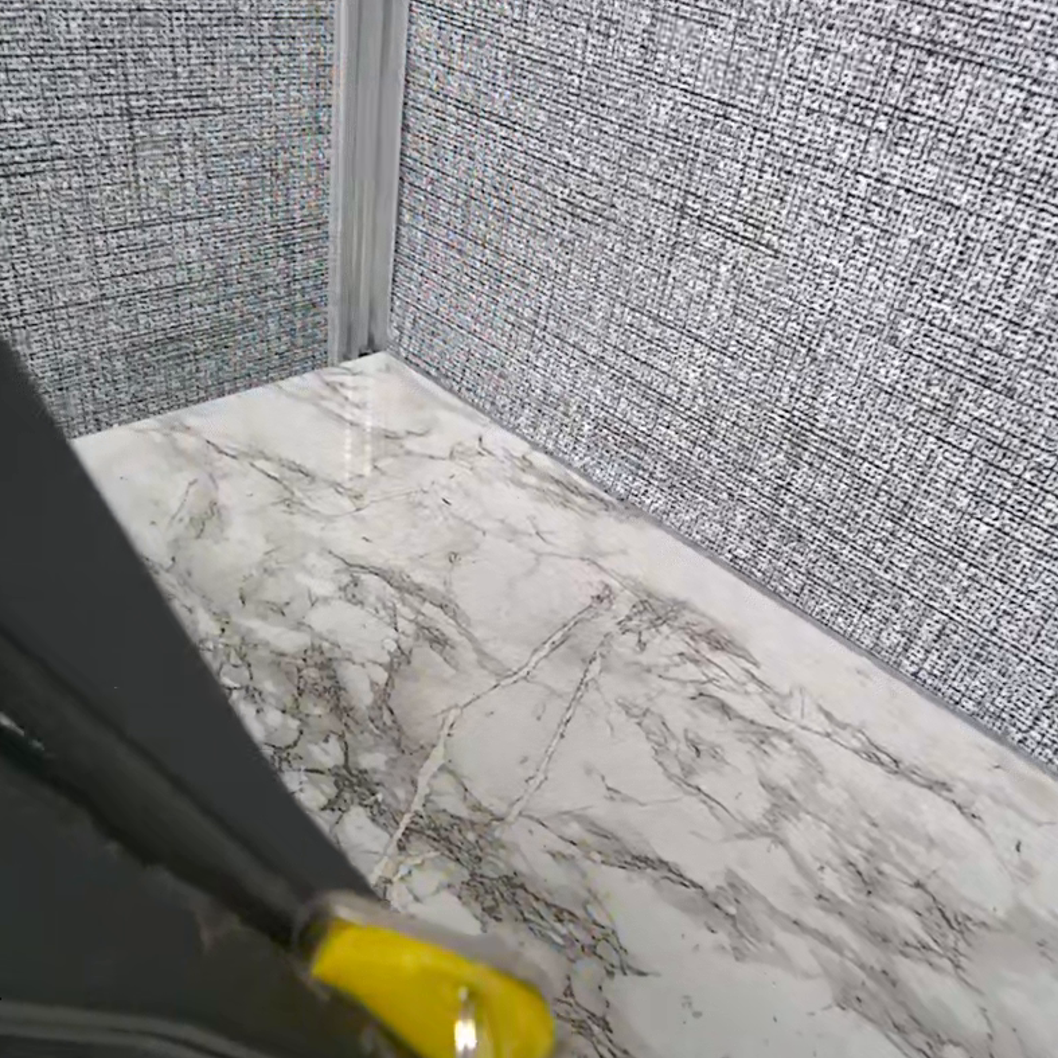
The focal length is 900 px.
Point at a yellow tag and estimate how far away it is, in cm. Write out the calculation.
Location: (389, 968)
Endpoints: (312, 956), (547, 1056)
Span in pixels = sqrt((547 - 312)^2 + (1056 - 956)^2) = 255 px
Actual span: about 2.4 cm
Distance from the camera = focal length * actual span / span in pixels = 900 * 2.4 / 255 = 8.5 cm
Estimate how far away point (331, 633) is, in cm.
52.1
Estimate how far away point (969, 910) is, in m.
0.437
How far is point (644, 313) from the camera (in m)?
0.646
